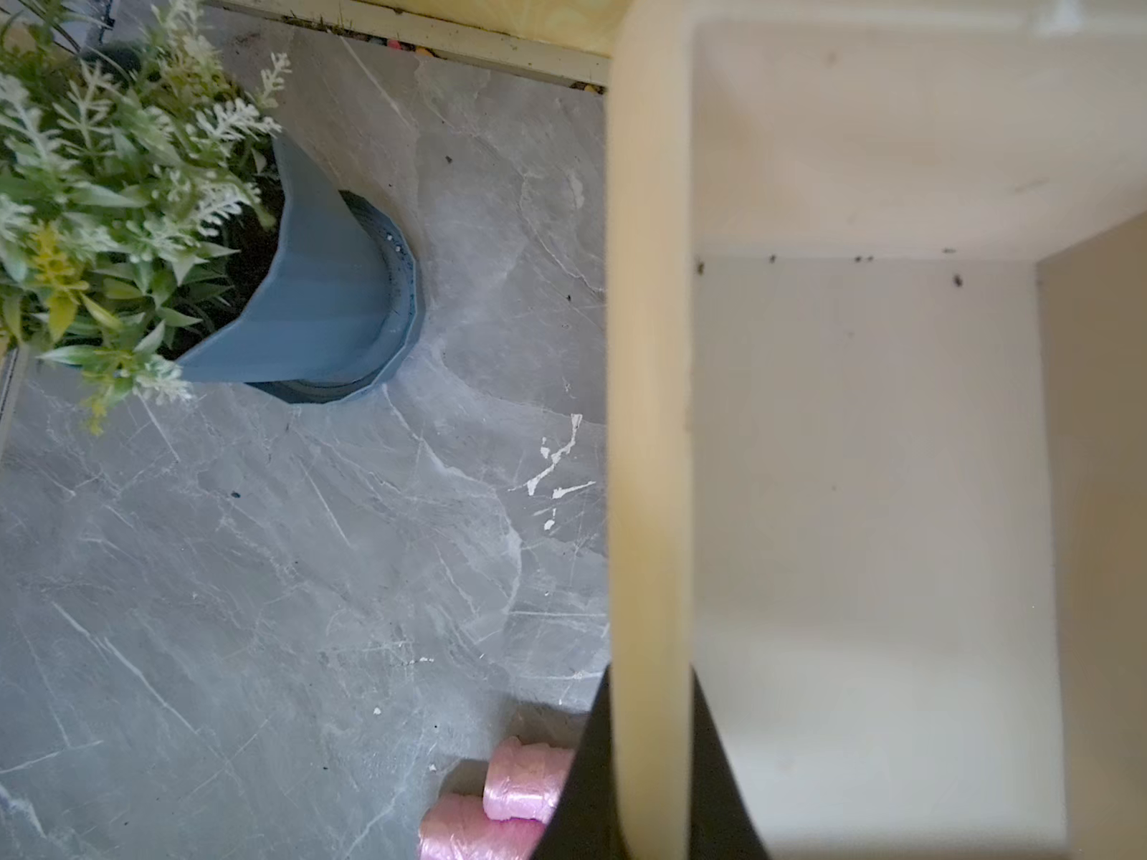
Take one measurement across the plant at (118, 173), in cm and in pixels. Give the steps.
Actual span ~ 13.1 cm
Opposite edges: (118, 51), (118, 401)
Span in the image = 401 - 51 = 350 px
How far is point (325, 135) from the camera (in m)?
0.333
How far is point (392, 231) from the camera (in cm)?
31.5
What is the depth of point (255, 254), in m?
0.202
